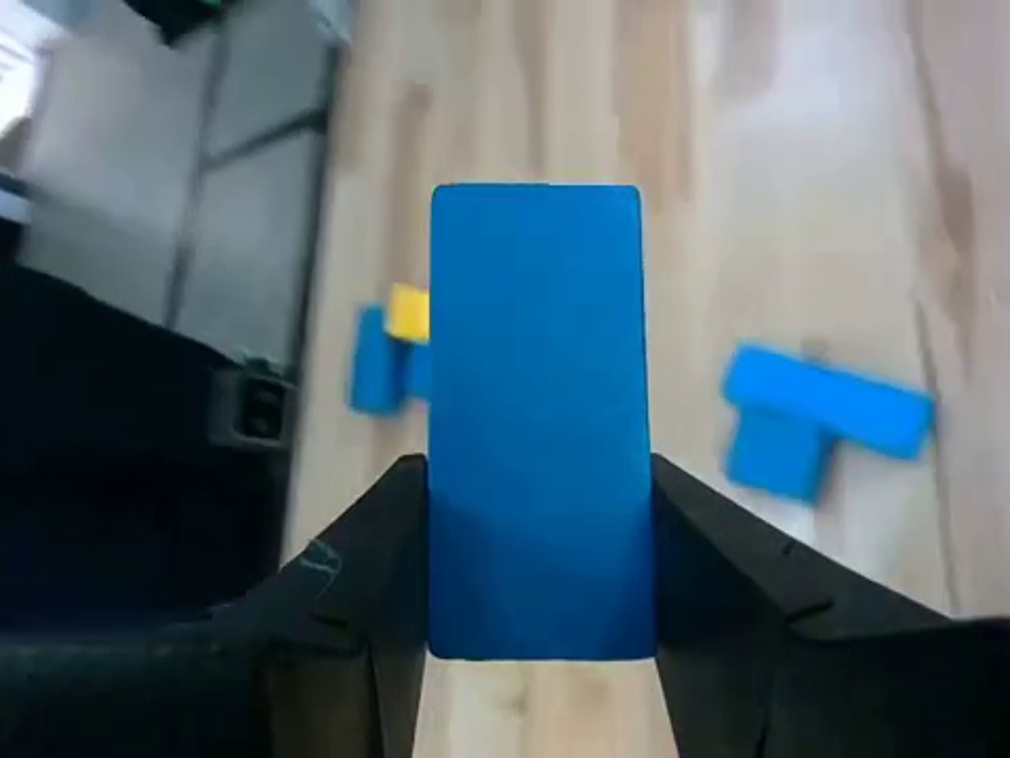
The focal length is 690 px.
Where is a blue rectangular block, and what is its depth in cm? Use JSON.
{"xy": [779, 460], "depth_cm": 26.0}
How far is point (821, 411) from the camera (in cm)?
26.7
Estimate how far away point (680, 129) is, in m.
0.351
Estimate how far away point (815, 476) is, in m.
0.259
